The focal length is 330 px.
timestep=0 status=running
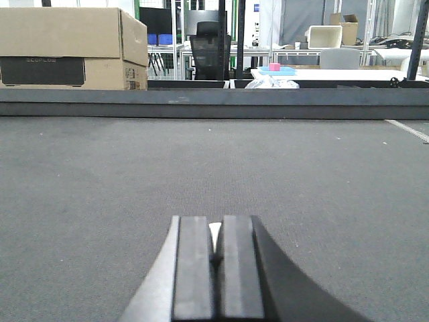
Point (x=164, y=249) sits ten centimetres from the camera.
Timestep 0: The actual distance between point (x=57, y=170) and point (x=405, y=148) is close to seventy centimetres.
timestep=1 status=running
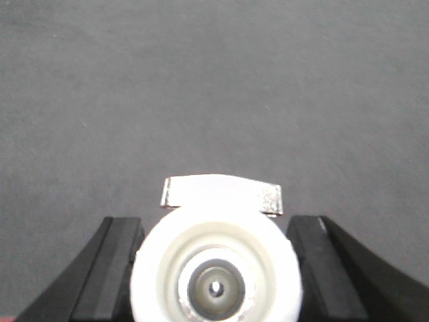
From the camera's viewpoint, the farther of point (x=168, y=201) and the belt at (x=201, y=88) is the belt at (x=201, y=88).
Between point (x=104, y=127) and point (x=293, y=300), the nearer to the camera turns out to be point (x=293, y=300).
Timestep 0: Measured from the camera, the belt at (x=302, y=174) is fifty-eight centimetres away.
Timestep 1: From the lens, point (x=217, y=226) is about ten centimetres away.
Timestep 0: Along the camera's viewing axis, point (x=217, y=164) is sixty-two centimetres out.
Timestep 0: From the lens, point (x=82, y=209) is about forty-six centimetres away.
